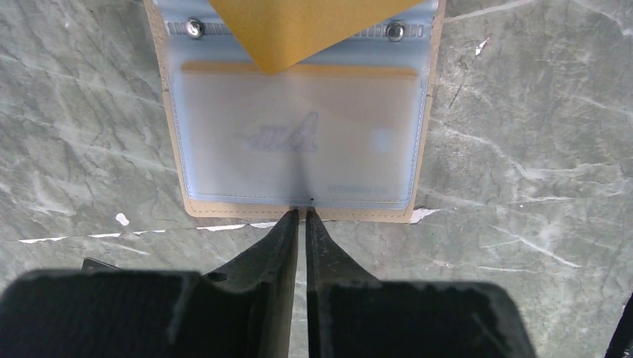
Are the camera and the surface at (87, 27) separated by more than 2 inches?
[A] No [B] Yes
B
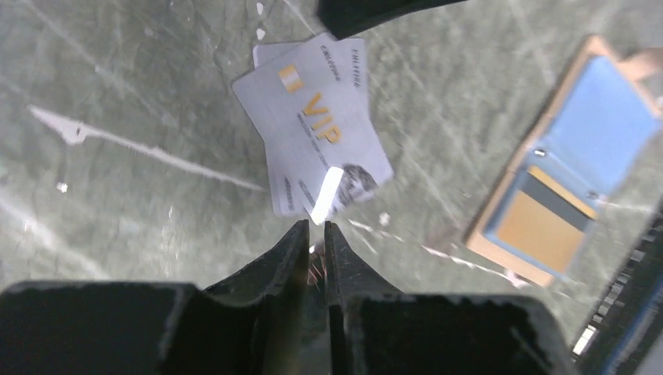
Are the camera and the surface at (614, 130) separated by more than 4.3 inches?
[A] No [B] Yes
B
